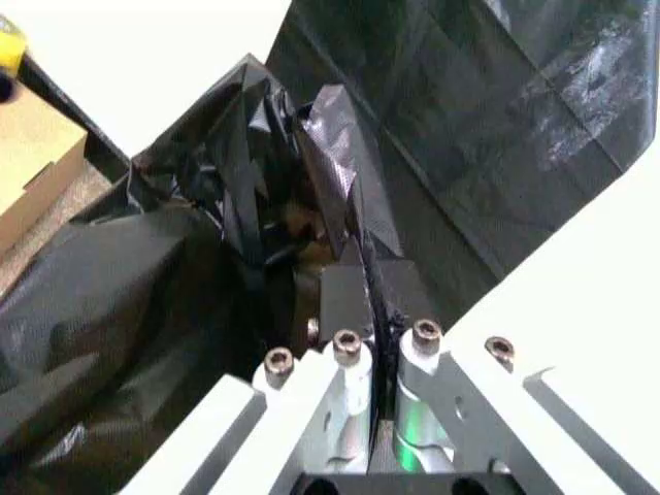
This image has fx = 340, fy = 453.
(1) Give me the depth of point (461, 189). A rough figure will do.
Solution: 0.35 m
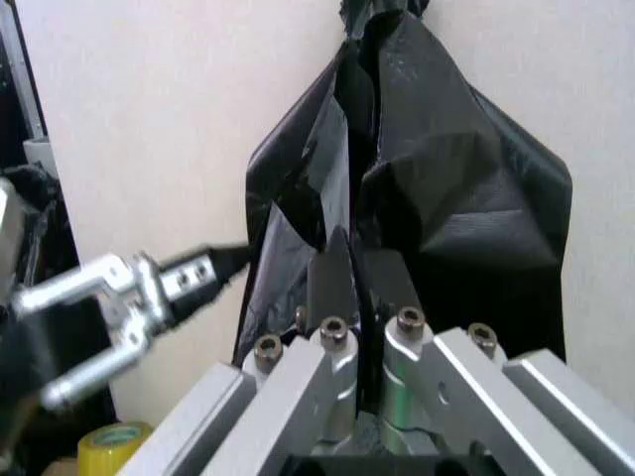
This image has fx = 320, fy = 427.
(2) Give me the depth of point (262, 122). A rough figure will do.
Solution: 0.39 m
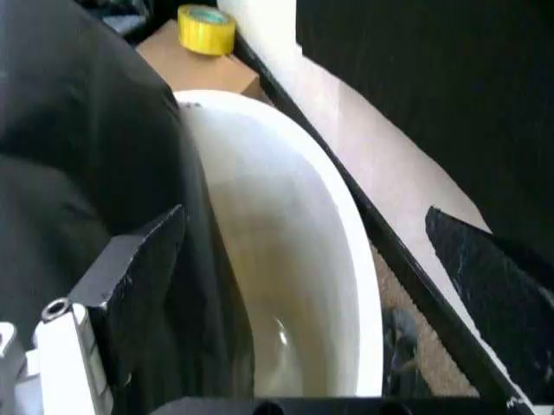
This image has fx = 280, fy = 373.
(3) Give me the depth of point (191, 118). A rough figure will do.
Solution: 0.23 m
